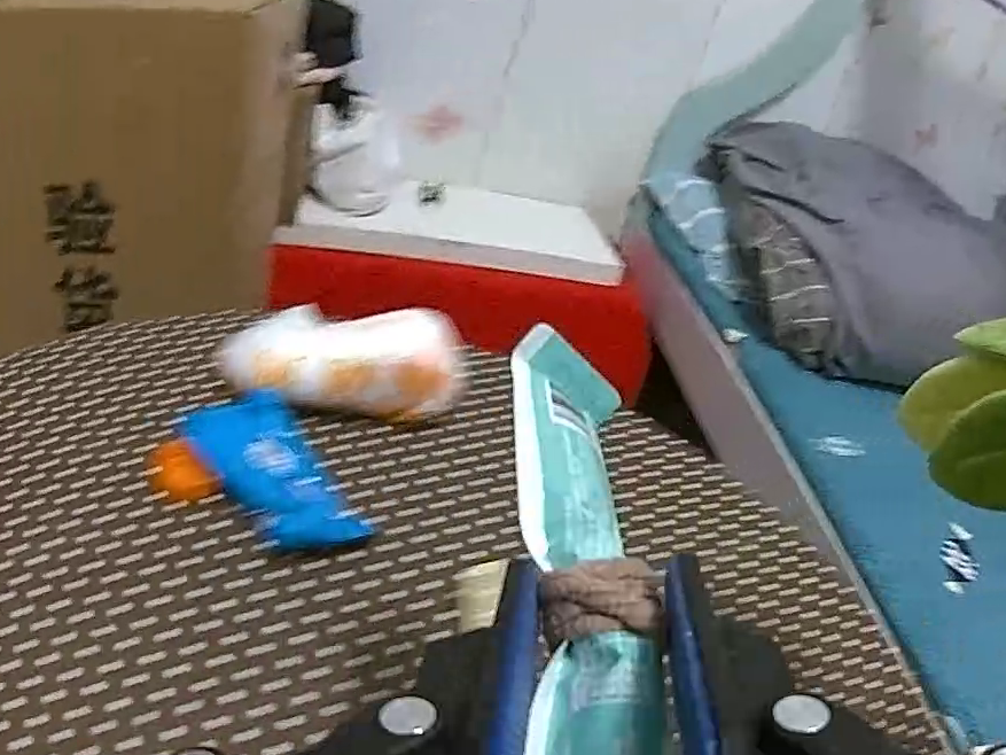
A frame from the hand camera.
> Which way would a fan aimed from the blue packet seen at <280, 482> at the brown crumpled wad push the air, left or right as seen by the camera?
right
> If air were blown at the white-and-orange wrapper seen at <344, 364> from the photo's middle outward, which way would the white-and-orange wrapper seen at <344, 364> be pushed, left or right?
left
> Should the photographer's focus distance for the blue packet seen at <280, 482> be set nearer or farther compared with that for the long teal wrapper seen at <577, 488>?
farther
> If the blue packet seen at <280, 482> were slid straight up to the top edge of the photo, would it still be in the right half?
no
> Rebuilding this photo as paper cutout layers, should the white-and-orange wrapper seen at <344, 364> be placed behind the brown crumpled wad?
yes
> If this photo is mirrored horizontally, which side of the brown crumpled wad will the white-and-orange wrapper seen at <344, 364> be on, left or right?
right
